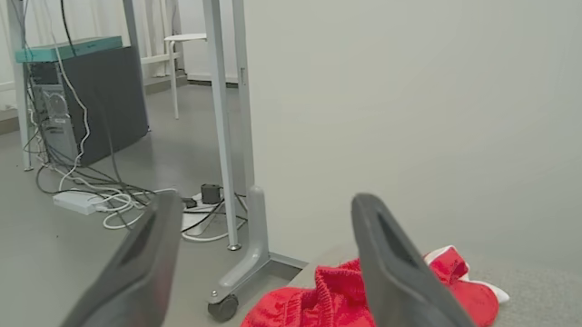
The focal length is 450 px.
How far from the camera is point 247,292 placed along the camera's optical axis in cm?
105.5

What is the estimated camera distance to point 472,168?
76.0 cm

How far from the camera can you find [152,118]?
270.7cm

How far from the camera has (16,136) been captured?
2.628 m

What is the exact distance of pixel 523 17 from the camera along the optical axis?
653 millimetres

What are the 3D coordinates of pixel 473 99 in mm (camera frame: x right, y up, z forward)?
(294, 103, 726)

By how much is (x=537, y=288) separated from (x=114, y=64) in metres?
2.012

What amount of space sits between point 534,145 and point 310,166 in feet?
1.375

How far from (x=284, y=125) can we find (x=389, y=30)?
294mm

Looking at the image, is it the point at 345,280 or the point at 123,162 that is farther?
the point at 123,162

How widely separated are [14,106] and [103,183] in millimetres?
1556

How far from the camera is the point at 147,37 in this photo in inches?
137.94

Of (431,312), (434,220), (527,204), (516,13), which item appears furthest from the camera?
(434,220)

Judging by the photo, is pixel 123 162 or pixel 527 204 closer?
pixel 527 204

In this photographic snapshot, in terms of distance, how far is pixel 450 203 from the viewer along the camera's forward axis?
799 mm

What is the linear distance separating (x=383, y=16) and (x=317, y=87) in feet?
0.599

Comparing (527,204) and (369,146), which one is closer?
(527,204)

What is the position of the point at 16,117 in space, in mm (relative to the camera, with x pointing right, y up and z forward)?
(-1744, 290, 2752)

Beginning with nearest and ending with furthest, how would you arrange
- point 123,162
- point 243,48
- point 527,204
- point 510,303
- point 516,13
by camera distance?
point 510,303 < point 516,13 < point 527,204 < point 243,48 < point 123,162

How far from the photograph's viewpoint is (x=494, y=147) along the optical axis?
0.730 meters

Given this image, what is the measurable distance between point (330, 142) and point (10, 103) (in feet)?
8.949

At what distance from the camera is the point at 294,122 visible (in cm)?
92.3

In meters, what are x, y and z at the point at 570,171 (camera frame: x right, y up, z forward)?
(0.427, -0.013, 0.681)
